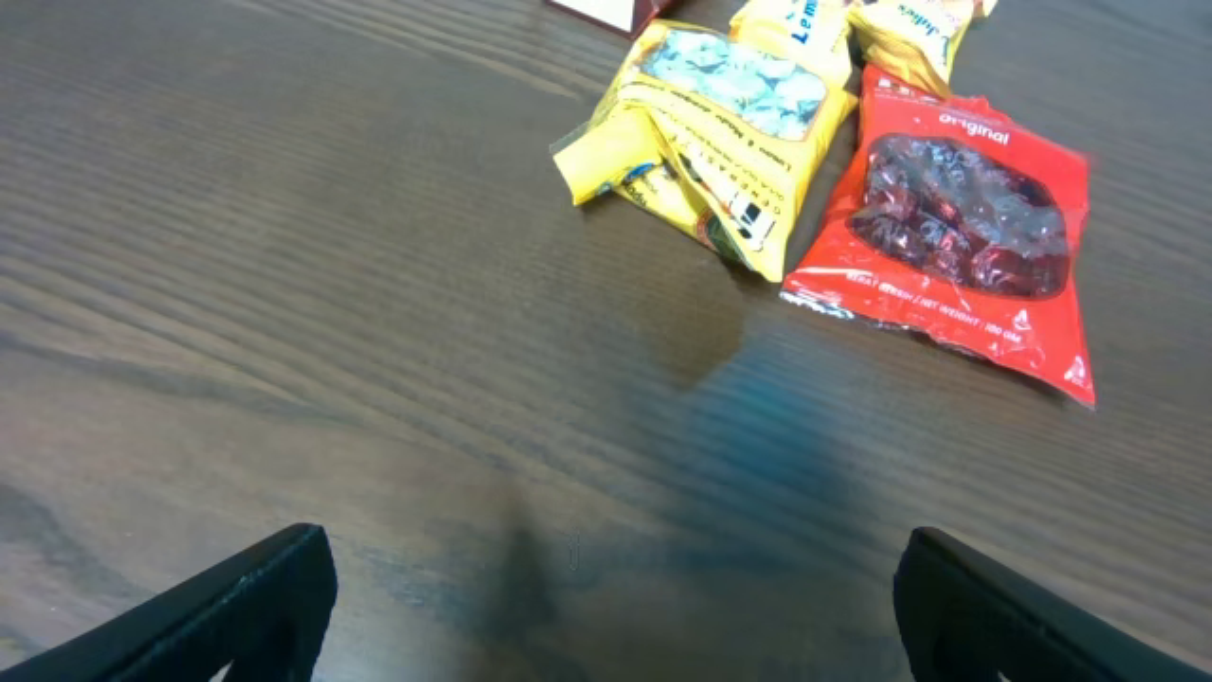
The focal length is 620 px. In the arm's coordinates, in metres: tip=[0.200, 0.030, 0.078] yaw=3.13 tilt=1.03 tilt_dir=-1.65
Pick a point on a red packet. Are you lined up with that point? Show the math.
Red packet: pixel (940, 256)
Going straight down, the gripper lands at: (569, 634)
Gap right in the picture ≈ 0.131 m
Gap up in the picture ≈ 0.127 m
Picture right, in the arm's axes = (cos(yaw), sin(yaw)) = (cos(3.13), sin(3.13)) = (-1.000, 0.012)
Picture up, in the arm's axes = (-sin(yaw), cos(yaw)) = (-0.012, -1.000)
Move = gap right × picture right + gap up × picture up = 0.131 × (-1.000, 0.012) + 0.127 × (-0.012, -1.000) = (-0.133, -0.125) m
Goal = tip + move = (0.200, 0.030) + (-0.133, -0.125) = (0.067, -0.095) m
Length of the move = √((-0.133)² + (-0.125)²) = 0.183 m
Lined up (within 0.02 m)? 0.183 ≥ 0.02, so no
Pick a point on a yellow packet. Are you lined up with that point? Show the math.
Yellow packet: pixel (915, 48)
Going straight down, the gripper lands at: (569, 634)
Gap right in the picture ≈ 0.155 m
Gap up in the picture ≈ 0.258 m
Picture right, in the arm's axes = (cos(yaw), sin(yaw)) = (cos(3.13), sin(3.13)) = (-1.000, 0.012)
Picture up, in the arm's axes = (-sin(yaw), cos(yaw)) = (-0.012, -1.000)
Move = gap right × picture right + gap up × picture up = 0.155 × (-1.000, 0.012) + 0.258 × (-0.012, -1.000) = (-0.158, -0.256) m
Goal = tip + move = (0.200, 0.030) + (-0.158, -0.256) = (0.042, -0.226) m
Length of the move = √((-0.158)² + (-0.256)²) = 0.301 m
Lined up (within 0.02 m)? 0.301 ≥ 0.02, so no
